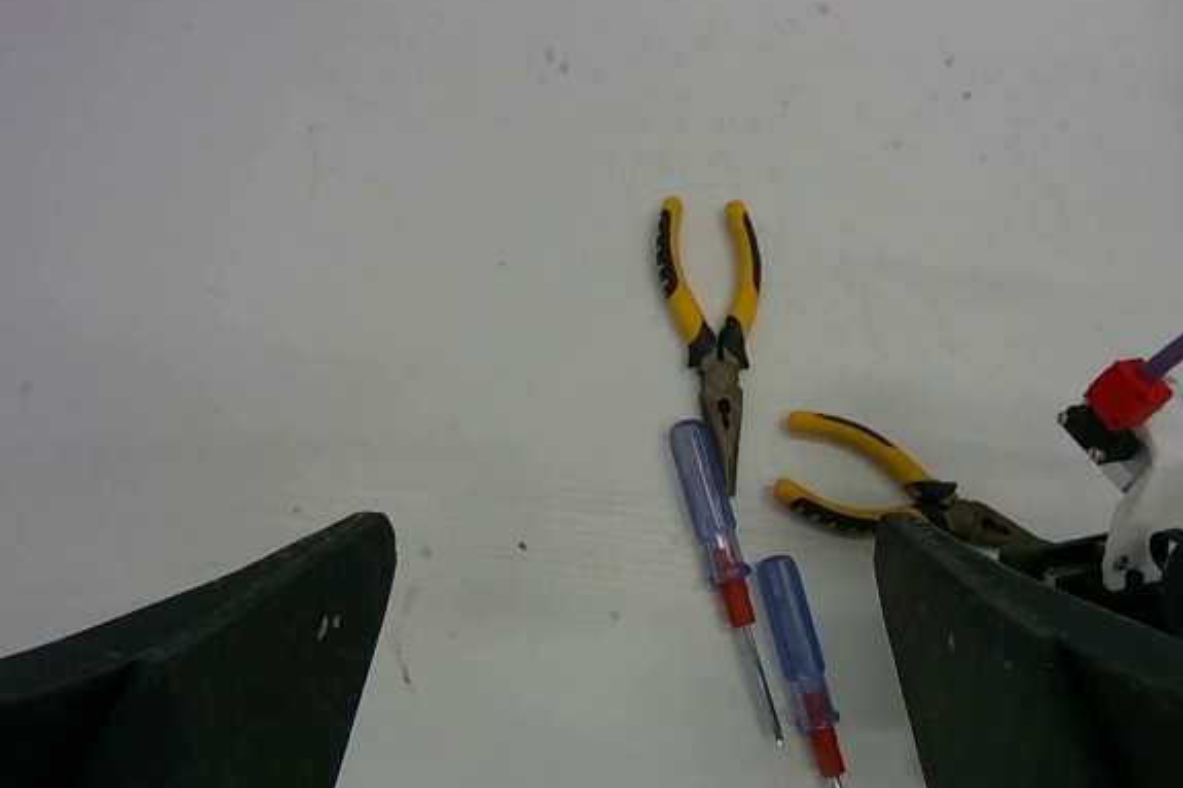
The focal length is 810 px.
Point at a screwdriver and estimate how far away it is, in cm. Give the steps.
Position in the image: (692, 441)
Opposite edges: (685, 420), (776, 741)
Size in the image = √((776 − 685)² + (741 − 420)²) = 334 px
True size ≈ 15.5 cm
Distance = focal length × true size ÷ size in the image = 810 × 15.5 ÷ 334 = 37.6 cm
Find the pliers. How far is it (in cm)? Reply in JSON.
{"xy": [714, 356], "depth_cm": 41.1}
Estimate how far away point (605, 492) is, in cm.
38.9
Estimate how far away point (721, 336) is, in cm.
41.6
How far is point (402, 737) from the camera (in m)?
0.34
